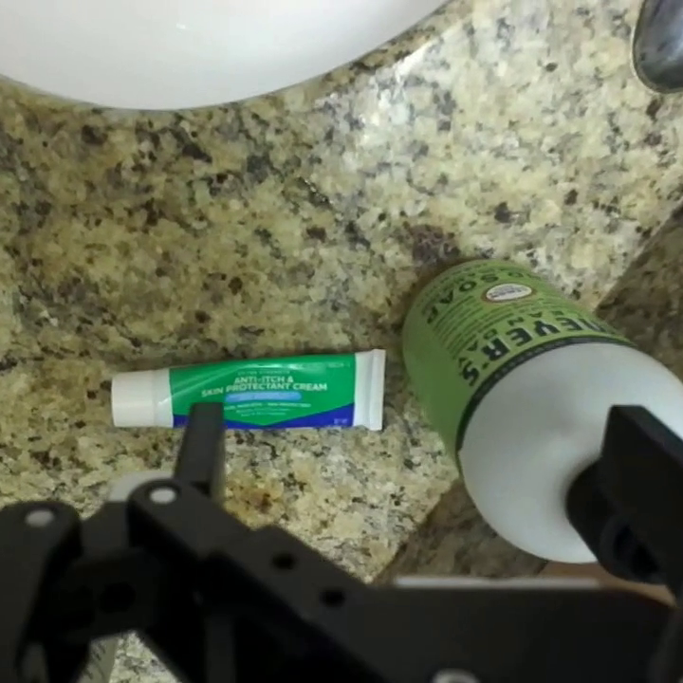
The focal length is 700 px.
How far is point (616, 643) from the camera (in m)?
0.09
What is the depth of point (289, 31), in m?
0.26
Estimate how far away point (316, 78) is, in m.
0.26
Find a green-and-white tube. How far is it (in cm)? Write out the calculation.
Position in the image: (266, 391)
Endpoints: (111, 388), (383, 389)
Apparent span = sqrt((383 - 111)^2 + (389 - 388)^2) = 272 px
True span ≈ 11.6 cm
Depth = focal length * true span / apparent span = 700 * 11.6 / 272 = 29.9 cm
